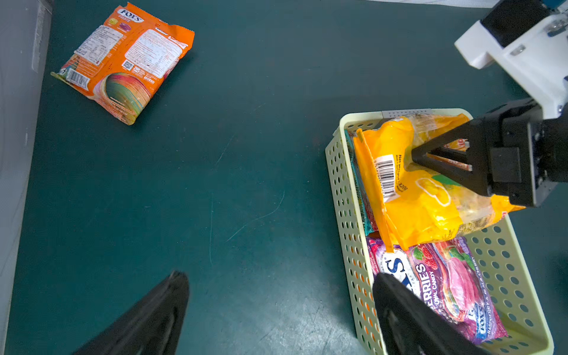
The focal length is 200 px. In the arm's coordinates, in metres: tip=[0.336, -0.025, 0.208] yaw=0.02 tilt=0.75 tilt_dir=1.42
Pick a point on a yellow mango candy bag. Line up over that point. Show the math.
Yellow mango candy bag: pixel (424, 209)
Where the gripper would land: (260, 248)
Gap right in the image ≈ 0.157 m
Gap up in the image ≈ 0.042 m
Image right, in the arm's axes = (cos(yaw), sin(yaw)) = (cos(0.02), sin(0.02)) = (1.000, 0.020)
Image up, in the arm's axes = (-sin(yaw), cos(yaw)) = (-0.020, 1.000)
Move = gap right * image right + gap up * image up = 0.157 * (1.000, 0.020) + 0.042 * (-0.020, 1.000) = (0.156, 0.045) m
Target = tip + move = (0.336, -0.025) + (0.156, 0.045) = (0.492, 0.020) m
Length of the move = sqrt(0.156^2 + 0.045^2) = 0.162 m
Already lined up (within 0.02 m)? 0.162 >= 0.02, so no
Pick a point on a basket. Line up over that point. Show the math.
Basket: pixel (494, 244)
Where the gripper would land: (260, 248)
Gap right in the image ≈ 0.312 m
Gap up in the image ≈ 0.003 m
Image right, in the arm's axes = (cos(yaw), sin(yaw)) = (cos(0.02), sin(0.02)) = (1.000, 0.020)
Image up, in the arm's axes = (-sin(yaw), cos(yaw)) = (-0.020, 1.000)
Move = gap right * image right + gap up * image up = 0.312 * (1.000, 0.020) + 0.003 * (-0.020, 1.000) = (0.312, 0.009) m
Target = tip + move = (0.336, -0.025) + (0.312, 0.009) = (0.648, -0.016) m
Length of the move = sqrt(0.312^2 + 0.009^2) = 0.312 m
Already lined up (within 0.02 m)? 0.312 >= 0.02, so no
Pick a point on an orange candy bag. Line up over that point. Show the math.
Orange candy bag: pixel (123, 62)
Where the gripper would land: (260, 248)
Gap right in the image ≈ -0.209 m
Gap up in the image ≈ 0.250 m
Image right, in the arm's axes = (cos(yaw), sin(yaw)) = (cos(0.02), sin(0.02)) = (1.000, 0.020)
Image up, in the arm's axes = (-sin(yaw), cos(yaw)) = (-0.020, 1.000)
Move = gap right * image right + gap up * image up = -0.209 * (1.000, 0.020) + 0.250 * (-0.020, 1.000) = (-0.214, 0.246) m
Target = tip + move = (0.336, -0.025) + (-0.214, 0.246) = (0.122, 0.221) m
Length of the move = sqrt((-0.214)^2 + 0.246^2) = 0.326 m
Already lined up (within 0.02 m)? 0.326 >= 0.02, so no
